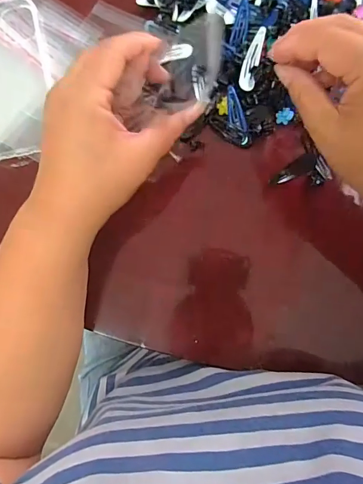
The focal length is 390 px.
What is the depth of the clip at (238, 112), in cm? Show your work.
Opposite edges: (230, 85), (243, 133)
True span: about 4.2 cm
Apparent span = sqrt((243 - 230)^2 + (133 - 85)^2) = 50 px
Distance = focal length * true span / apparent span = 390 * 4.2 / 50 = 32.8 cm
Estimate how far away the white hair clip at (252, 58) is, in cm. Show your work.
Opposite edges: (262, 26), (246, 92)
True span: about 5.5 cm
Apparent span = sqrt((262 - 246)^2 + (92 - 26)^2) = 68 px
Distance = focal length * true span / apparent span = 390 * 5.5 / 68 = 31.5 cm
